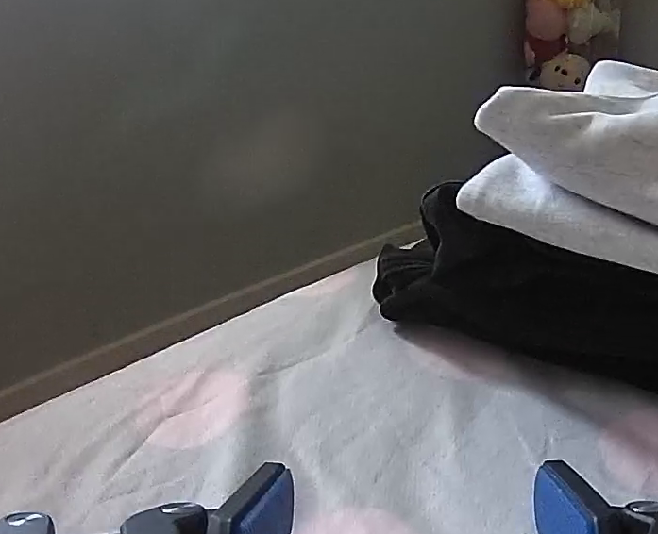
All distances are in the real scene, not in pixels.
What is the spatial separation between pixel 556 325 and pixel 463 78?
4.772 ft

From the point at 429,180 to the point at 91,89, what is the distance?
0.91 meters

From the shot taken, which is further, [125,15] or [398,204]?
[398,204]

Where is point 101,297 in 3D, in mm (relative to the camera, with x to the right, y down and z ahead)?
(-426, 53, 1268)

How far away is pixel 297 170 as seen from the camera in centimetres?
149.0

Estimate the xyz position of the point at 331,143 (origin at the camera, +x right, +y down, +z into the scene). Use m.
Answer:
(0.004, -0.269, 1.525)

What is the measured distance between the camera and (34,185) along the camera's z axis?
3.681ft

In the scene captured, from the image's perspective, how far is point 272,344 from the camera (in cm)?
44.2

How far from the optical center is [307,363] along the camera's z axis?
420 mm

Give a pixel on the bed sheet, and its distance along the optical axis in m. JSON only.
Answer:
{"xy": [319, 399], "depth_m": 0.386}

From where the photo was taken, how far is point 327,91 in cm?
147.1

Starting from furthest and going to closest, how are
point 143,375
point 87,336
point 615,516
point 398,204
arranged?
point 398,204 > point 87,336 > point 143,375 > point 615,516

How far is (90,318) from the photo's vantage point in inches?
49.80

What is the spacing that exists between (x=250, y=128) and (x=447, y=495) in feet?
3.78

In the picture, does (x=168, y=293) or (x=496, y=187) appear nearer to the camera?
(x=496, y=187)

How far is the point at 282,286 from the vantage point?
1.55 m

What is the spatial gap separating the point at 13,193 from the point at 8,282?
0.15 m

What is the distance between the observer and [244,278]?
4.865 feet
